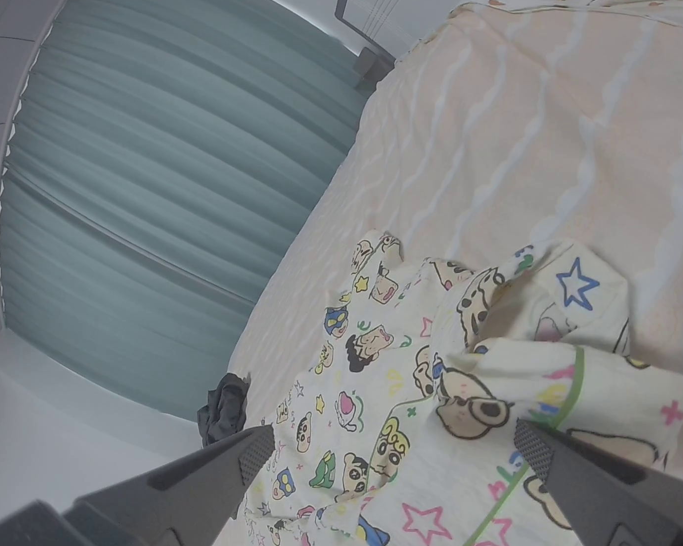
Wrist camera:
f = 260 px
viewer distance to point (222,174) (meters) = 1.5
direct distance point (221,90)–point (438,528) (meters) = 1.8
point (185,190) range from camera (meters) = 1.5
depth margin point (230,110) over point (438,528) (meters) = 1.3
